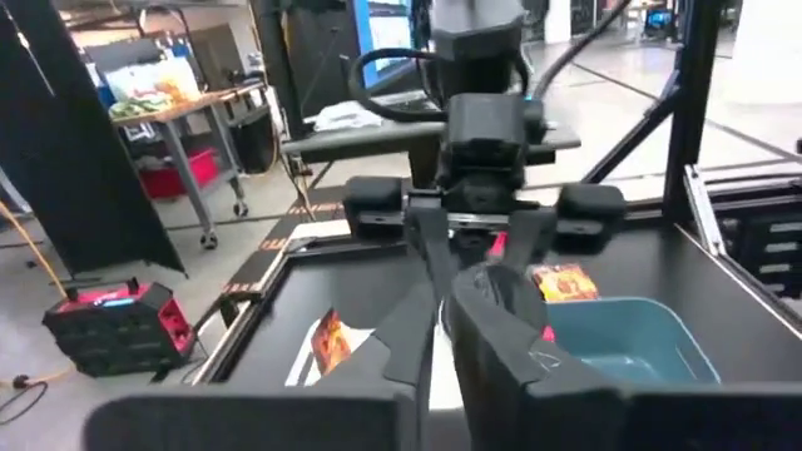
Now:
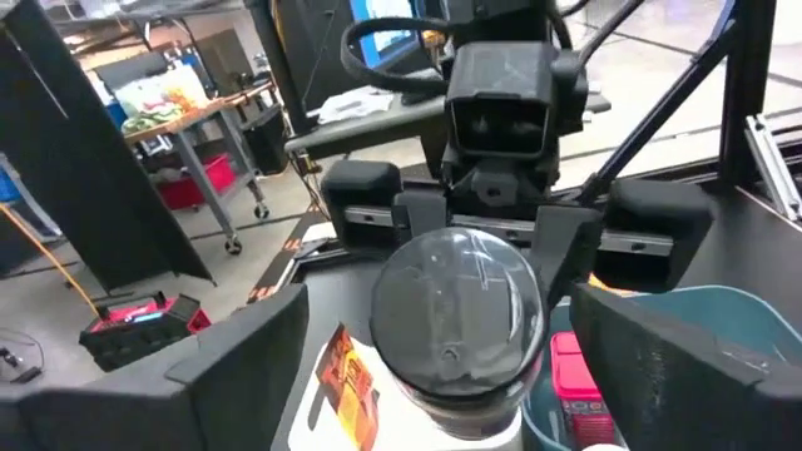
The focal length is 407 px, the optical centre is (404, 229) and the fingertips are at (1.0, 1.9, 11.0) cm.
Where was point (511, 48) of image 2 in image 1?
[497, 103]
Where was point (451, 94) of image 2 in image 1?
[452, 137]
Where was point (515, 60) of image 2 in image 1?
[498, 112]
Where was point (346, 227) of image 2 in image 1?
[359, 225]
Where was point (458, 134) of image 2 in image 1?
[452, 158]
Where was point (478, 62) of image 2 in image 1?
[471, 113]
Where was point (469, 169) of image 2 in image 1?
[458, 180]
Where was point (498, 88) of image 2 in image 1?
[486, 135]
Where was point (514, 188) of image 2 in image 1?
[495, 197]
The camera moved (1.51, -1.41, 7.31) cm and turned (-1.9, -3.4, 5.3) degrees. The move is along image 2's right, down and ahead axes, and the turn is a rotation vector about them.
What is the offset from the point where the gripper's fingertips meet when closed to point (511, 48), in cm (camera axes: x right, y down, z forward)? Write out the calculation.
In image 1: (497, 103)
Lens distortion: small, but the point shifts too little to triangulate reliably
Estimated depth ~ 17.9 cm
Right of the camera = (x - centre x) * depth / focal length = (511 - 404) * 17.9 / 407 = 4.7 cm
Down from the camera = (y - centre y) * depth / focal length = (48 - 229) * 17.9 / 407 = -8.0 cm
Offset = (right, down, depth) - fingertips = (4.7, -8.0, 17.9) - (1.0, 1.9, 11.0) = (3.7, -9.9, 6.9) cm
Is that point where the fingertips would close? no
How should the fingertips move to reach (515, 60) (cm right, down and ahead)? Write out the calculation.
In image 1: (498, 112)
Lens distortion: small
Corrected for the turn = (498, 112) rotated by (1.9, 3.4, -5.3) degrees = (513, 86)
Shift in y = 86 - 60 = 26 px
Pixels from centre = 86 - 229 = -143 px
Depth = (focal length * move down - pixels from centre * move ahead) / shift = (407 * (-1.41) - (-143) * 7.31) / 26 = (-573.87 - (-1045.33)) / 26 = 471.46 / 26 = 18.1 cm
Right of the camera = (x - centre x) * depth / focal length = (515 - 404) * 18.1 / 407 = 4.9 cm
Down from the camera = (y - centre y) * depth / focal length = (60 - 229) * 18.1 / 407 = -7.5 cm
Offset = (right, down, depth) - fingertips = (4.9, -7.5, 18.1) - (1.0, 1.9, 11.0) = (3.9, -9.4, 7.1) cm
Is that point where the fingertips would close? no
